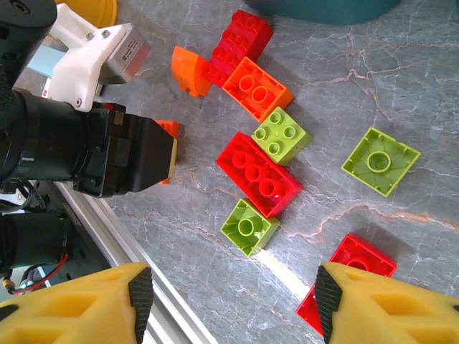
A person faces the camera. To push the red lego at (267, 183) toward the green square brick at (380, 161), which way should they slide it, their right or left?
left
If a cover slid in from the right edge of the image, would the red lego at (267, 183) be hidden after or before the green square brick at (380, 161)?
after
